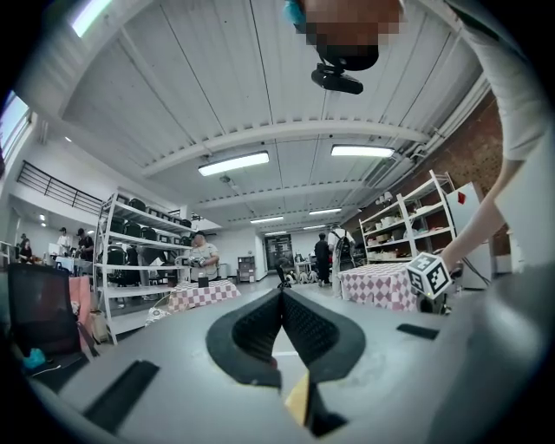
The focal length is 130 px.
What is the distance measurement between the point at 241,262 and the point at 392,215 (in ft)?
19.989

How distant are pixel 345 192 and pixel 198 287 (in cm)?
462.4

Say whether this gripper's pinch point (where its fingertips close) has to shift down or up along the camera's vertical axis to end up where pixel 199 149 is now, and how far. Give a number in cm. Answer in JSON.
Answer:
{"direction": "up", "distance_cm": 121.8}

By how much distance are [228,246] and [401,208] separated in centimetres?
624.9

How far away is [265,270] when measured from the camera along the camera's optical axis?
5931 millimetres

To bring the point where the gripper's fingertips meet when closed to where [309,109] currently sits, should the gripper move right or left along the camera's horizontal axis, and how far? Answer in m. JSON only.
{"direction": "right", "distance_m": 0.404}

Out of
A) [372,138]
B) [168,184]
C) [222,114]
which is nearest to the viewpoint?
[222,114]

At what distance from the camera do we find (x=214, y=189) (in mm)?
3206

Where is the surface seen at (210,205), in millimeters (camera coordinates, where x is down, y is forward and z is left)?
(-535, 3718, 2125)

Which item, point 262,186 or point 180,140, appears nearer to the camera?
point 180,140

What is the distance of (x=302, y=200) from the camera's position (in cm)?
442.9

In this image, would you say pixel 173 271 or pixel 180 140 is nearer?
pixel 180 140

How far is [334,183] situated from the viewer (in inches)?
138.66

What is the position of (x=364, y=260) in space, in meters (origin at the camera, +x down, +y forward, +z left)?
(1.423, 4.386, -3.238)

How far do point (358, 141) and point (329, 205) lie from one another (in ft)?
10.122

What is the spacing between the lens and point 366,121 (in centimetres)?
158.9

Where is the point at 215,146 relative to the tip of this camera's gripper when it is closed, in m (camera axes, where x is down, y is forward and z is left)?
(-1.234, 1.598, 0.985)

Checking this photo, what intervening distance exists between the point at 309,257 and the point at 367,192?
3.525m

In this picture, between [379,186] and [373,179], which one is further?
[379,186]

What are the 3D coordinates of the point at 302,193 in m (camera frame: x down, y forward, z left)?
(-0.846, 3.651, -0.643)

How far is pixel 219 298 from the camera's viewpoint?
150.1 cm

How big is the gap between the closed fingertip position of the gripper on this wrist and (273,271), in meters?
6.727

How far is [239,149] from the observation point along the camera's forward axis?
210.4 centimetres

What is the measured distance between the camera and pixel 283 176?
306.9cm

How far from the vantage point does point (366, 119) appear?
1.544m

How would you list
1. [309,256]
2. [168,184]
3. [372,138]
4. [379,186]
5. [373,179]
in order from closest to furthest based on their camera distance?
[372,138]
[168,184]
[373,179]
[379,186]
[309,256]

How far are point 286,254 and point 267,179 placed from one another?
3669 millimetres
